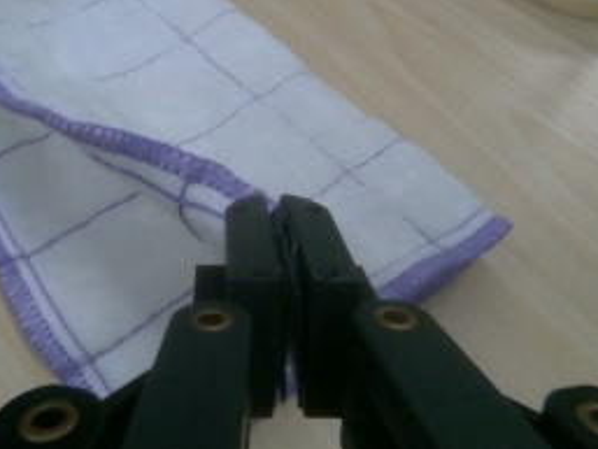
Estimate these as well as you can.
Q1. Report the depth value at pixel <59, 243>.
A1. 16.4 centimeters

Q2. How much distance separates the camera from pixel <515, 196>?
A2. 20.1 centimeters

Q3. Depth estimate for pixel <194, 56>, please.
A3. 21.4 centimeters

